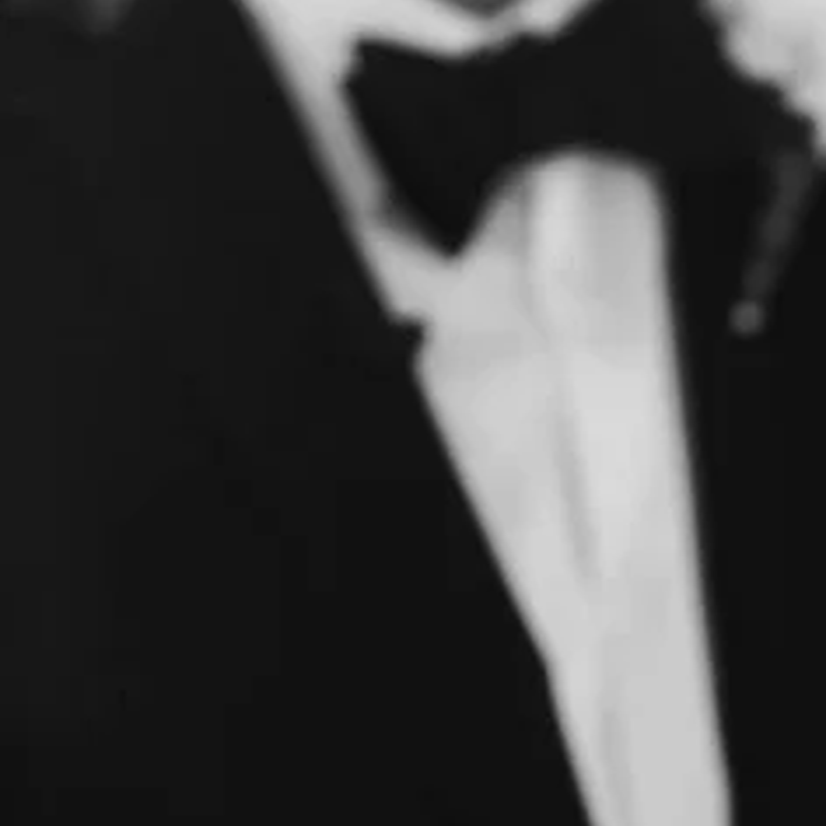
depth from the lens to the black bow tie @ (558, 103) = 47.0 inches
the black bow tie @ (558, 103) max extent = 4.4 inches
